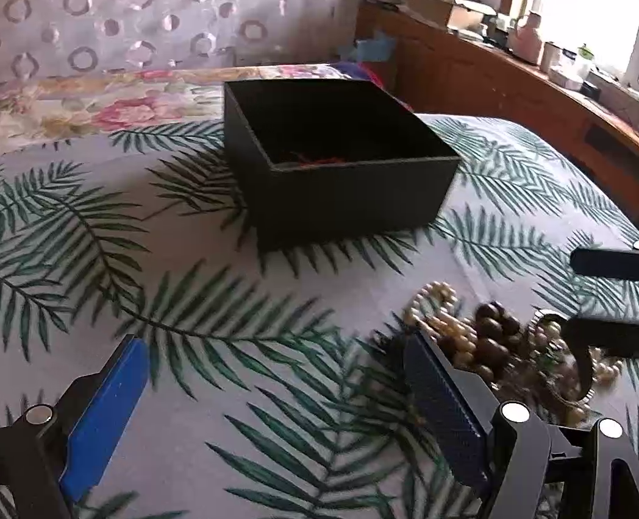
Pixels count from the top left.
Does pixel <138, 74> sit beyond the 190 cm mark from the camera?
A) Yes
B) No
B
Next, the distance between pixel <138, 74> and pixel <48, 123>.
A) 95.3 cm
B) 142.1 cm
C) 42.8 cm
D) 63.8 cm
C
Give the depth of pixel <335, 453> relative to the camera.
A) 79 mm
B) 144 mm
B
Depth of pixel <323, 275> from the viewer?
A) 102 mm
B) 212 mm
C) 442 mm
B
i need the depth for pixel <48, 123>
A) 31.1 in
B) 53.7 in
A
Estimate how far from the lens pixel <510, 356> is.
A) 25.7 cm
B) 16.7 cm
B
